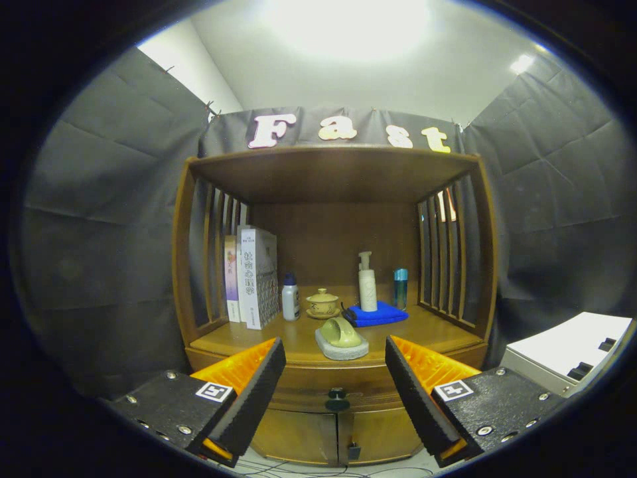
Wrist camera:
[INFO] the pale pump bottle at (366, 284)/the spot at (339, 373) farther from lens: the pale pump bottle at (366, 284)
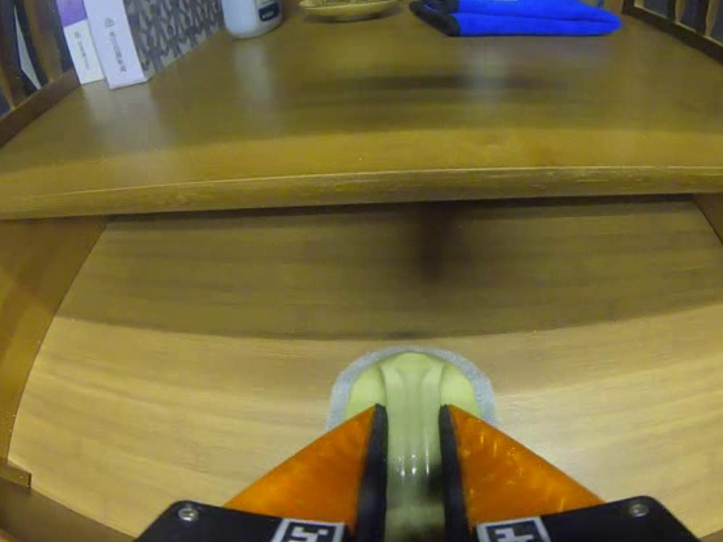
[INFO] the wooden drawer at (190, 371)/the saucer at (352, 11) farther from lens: the saucer
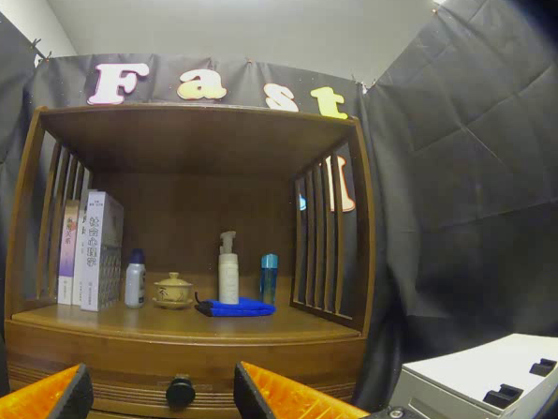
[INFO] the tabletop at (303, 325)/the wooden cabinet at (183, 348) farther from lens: the tabletop
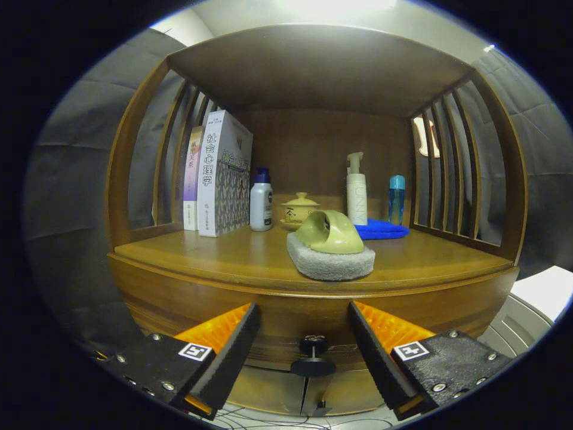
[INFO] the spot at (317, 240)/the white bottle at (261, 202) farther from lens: the white bottle at (261, 202)
